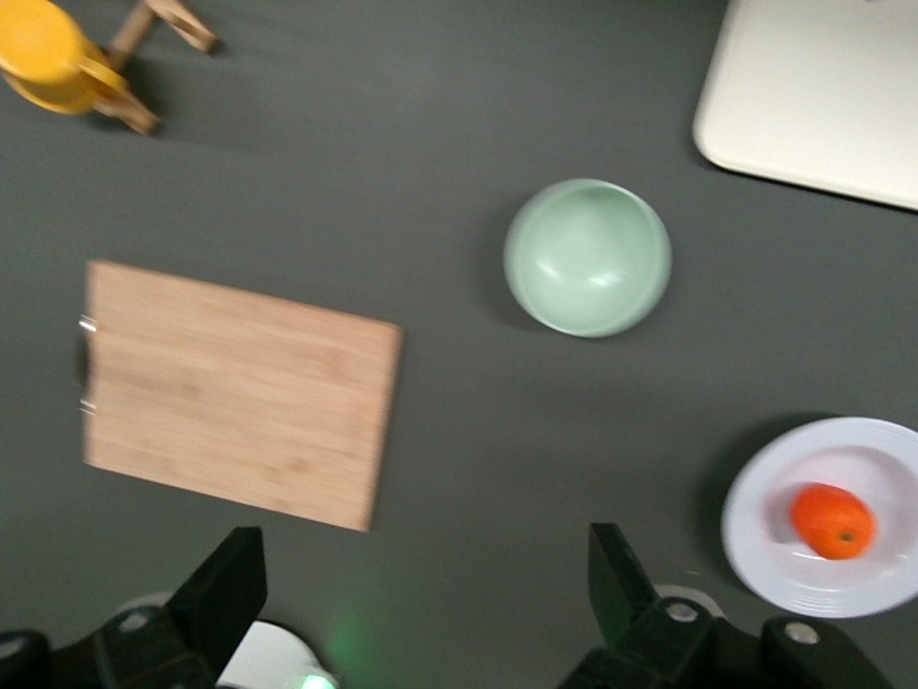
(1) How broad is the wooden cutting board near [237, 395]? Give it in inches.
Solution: 13.2
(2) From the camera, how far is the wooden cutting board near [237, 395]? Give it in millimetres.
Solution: 596
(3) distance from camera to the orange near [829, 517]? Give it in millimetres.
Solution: 523
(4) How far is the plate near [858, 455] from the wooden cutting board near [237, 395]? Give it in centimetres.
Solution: 63.8
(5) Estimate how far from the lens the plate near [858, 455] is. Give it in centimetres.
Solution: 54.4
